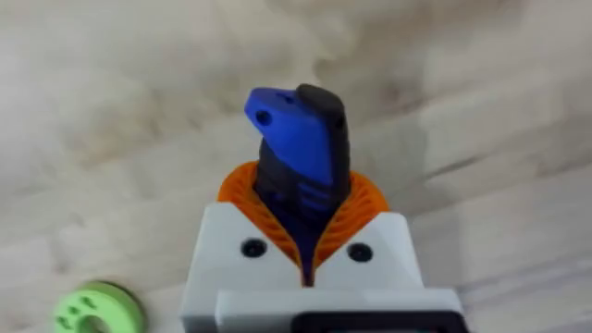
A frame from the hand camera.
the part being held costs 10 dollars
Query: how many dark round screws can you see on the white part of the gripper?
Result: two
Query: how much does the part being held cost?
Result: 10 dollars
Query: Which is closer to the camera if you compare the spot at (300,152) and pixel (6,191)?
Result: spot at (300,152)
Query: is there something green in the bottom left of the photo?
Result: yes, there is
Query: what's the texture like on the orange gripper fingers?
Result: they have rows of thin ridges.
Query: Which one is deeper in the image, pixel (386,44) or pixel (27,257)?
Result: pixel (27,257)
